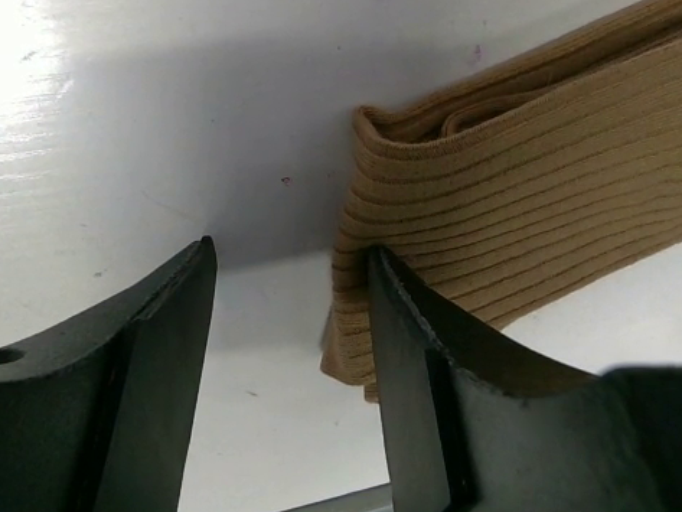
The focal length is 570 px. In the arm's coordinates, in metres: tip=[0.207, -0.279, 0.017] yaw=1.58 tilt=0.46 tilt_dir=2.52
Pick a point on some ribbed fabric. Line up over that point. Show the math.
Ribbed fabric: pixel (620, 140)
Spot straight below the gripper: (281, 235)
Offset right in the picture ≈ 0.093 m
Offset up in the picture ≈ 0.024 m
Picture right, in the arm's axes = (cos(yaw), sin(yaw)) = (cos(1.58), sin(1.58)) = (-0.009, 1.000)
Picture up, in the arm's axes = (-sin(yaw), cos(yaw)) = (-1.000, -0.009)
Move = offset right · picture right + offset up · picture up = 0.093 · (-0.009, 1.000) + 0.024 · (-1.000, -0.009) = (-0.025, 0.093) m
New position = tip + move = (0.207, -0.279) + (-0.025, 0.093) = (0.182, -0.186) m
Distance to move = √((-0.025)² + 0.093²) = 0.096 m
Lined up before the move (within 0.02 m)? 0.096 ≥ 0.02, so no
